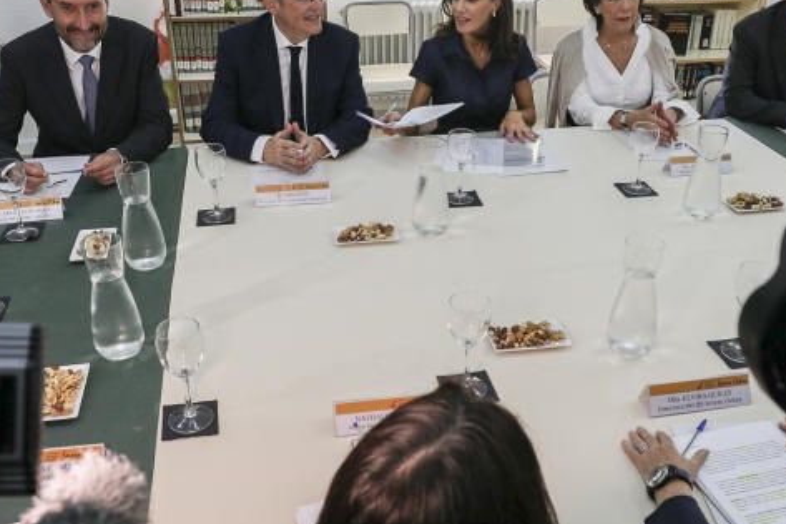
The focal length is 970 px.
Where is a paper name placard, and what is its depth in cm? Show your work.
Pixel: (698, 395)
Opposite edges: (645, 401), (751, 388)
Span in the image = √((751 - 645)² + (401 - 388)²) = 107 px
True span ≈ 18.5 cm
Distance from the camera = focal length × true span / span in the image = 970 × 18.5 / 107 = 167.7 cm
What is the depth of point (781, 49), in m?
3.342
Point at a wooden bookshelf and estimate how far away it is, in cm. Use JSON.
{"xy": [206, 17], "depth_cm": 458.8}
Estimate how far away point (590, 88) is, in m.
3.436
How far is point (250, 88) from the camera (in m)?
3.040
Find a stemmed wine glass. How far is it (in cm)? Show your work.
Pixel: (185, 366)
Opposite edges: (176, 316), (193, 433)
Span in the image = √((193 - 176)² + (433 - 316)²) = 118 px
True span ≈ 20.0 cm
Distance from the camera = focal length × true span / span in the image = 970 × 20.0 / 118 = 164.4 cm
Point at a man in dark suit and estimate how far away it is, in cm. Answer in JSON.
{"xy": [78, 80], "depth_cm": 295.5}
